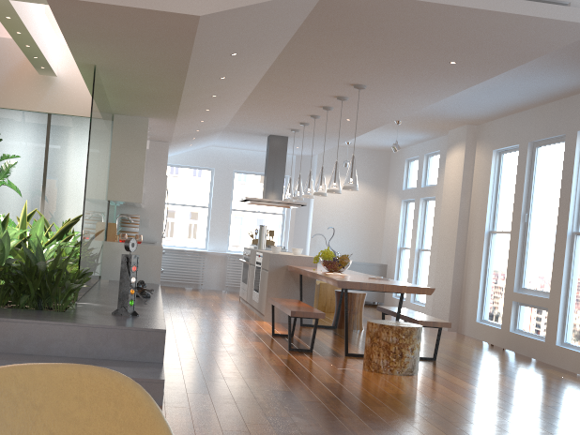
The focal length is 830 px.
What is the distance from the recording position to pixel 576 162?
8281 mm

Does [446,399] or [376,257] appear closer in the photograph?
[446,399]

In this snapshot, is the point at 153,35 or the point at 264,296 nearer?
the point at 153,35

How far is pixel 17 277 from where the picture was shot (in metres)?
5.82

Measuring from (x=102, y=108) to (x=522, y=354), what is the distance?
16.6 ft

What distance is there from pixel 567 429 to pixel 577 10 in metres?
2.60

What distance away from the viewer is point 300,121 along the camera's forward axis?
1067 cm

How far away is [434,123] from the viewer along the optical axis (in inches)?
435

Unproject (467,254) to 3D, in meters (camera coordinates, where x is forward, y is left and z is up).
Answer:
(10.77, -2.30, -0.48)

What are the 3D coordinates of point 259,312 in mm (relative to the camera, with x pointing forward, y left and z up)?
(10603, 391, -1221)

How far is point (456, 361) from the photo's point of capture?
25.9ft

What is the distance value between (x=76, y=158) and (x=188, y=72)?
3.89 metres

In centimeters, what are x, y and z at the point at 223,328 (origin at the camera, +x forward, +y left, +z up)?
(890, 71, -120)

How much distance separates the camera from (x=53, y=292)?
5796 millimetres

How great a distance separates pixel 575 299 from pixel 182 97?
4.27 m

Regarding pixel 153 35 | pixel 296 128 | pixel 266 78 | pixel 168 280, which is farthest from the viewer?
pixel 168 280

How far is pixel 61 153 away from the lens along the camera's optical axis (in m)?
10.1

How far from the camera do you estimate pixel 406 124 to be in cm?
1135

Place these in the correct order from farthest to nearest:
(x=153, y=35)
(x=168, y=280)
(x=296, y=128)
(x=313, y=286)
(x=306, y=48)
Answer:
1. (x=168, y=280)
2. (x=296, y=128)
3. (x=313, y=286)
4. (x=306, y=48)
5. (x=153, y=35)

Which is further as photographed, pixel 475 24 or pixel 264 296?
pixel 264 296

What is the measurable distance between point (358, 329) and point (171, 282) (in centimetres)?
553

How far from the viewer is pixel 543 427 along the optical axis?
509 cm

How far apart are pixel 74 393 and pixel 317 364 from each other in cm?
541
